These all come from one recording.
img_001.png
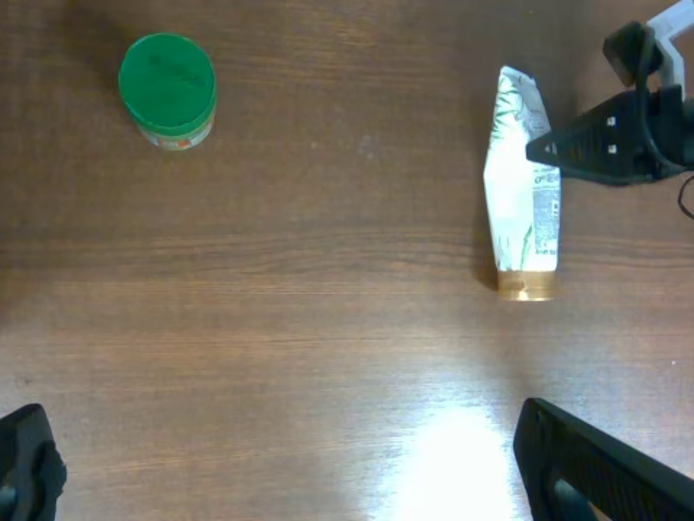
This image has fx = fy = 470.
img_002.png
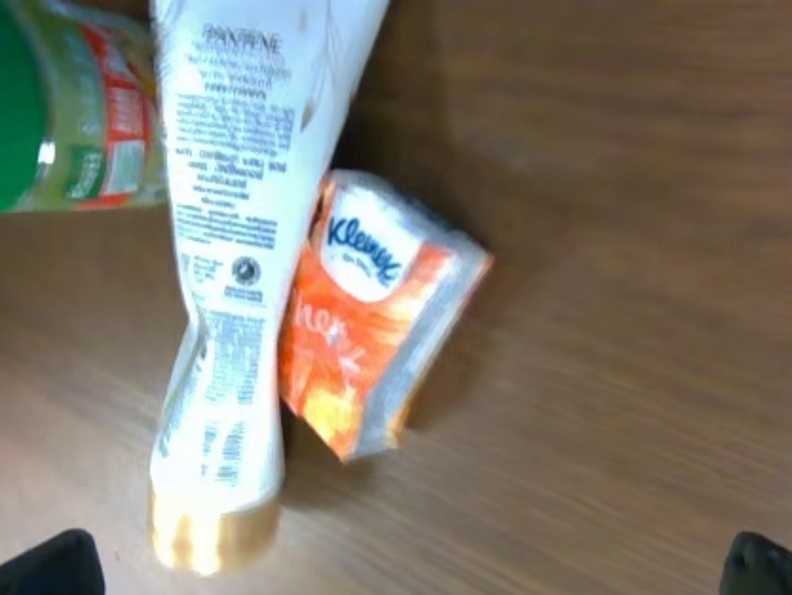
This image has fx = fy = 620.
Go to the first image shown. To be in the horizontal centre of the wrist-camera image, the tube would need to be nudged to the left.
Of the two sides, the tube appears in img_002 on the left.
